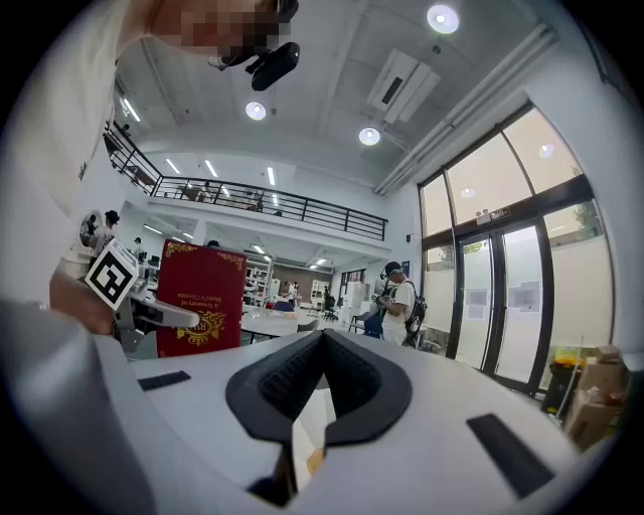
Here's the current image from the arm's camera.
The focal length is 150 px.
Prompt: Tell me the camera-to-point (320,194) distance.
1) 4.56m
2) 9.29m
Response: 1) 4.56m

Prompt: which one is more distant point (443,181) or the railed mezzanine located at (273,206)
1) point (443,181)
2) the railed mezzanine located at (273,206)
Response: 2) the railed mezzanine located at (273,206)

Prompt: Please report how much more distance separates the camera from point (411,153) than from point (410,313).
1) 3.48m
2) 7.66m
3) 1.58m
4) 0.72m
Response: 3) 1.58m

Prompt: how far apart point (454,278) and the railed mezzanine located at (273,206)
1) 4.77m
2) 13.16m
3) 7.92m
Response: 1) 4.77m

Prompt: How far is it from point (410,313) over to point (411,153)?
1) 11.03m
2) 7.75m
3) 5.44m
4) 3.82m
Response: 4) 3.82m

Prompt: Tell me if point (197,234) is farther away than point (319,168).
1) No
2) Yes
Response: 1) No

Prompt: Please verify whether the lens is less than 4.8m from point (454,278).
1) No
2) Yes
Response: 2) Yes

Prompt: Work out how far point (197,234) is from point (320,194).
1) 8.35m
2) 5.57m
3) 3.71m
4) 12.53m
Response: 3) 3.71m

